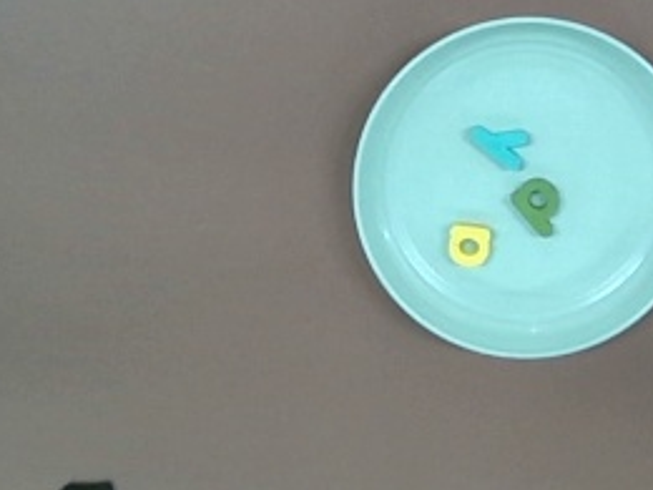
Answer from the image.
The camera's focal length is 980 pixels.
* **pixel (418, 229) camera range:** 0.576 m
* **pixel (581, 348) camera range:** 0.560 m
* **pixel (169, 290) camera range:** 0.621 m
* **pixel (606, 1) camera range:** 0.529 m
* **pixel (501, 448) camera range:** 0.612 m
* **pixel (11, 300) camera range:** 0.640 m
